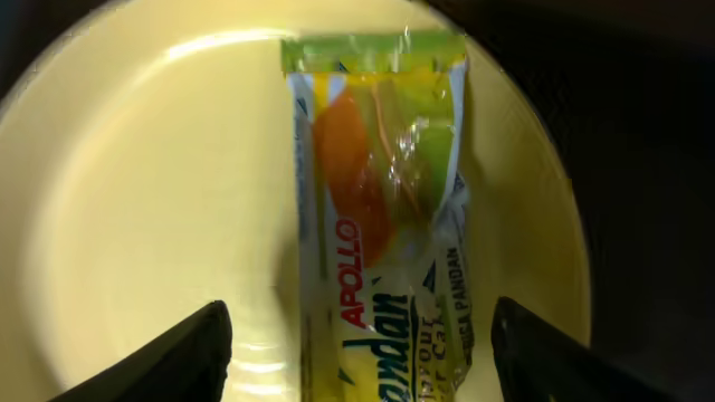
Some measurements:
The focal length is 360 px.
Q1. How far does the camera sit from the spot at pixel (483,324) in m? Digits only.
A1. 0.105

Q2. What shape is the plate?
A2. Round

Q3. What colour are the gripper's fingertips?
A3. Black

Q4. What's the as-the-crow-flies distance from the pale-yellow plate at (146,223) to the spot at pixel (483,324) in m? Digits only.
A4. 0.114

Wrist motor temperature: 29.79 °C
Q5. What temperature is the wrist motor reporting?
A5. The wrist motor is reporting 29.79 °C.

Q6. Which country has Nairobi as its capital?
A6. Nairobi is the capital of Kenya.

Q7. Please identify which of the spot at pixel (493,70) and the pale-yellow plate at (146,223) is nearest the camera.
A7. spot at pixel (493,70)

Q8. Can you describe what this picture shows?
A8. A packaged snack in a shiny, colourful wrapper lies on a round plate, with the dark tips of a gripper on either side of it.

